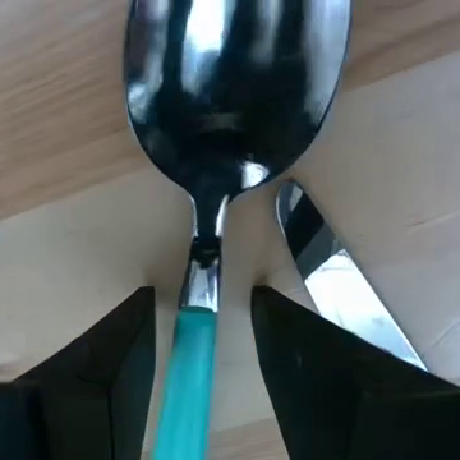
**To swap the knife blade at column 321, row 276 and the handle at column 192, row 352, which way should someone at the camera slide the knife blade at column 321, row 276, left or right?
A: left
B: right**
A

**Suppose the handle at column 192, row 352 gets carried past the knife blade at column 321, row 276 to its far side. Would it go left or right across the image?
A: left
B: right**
B

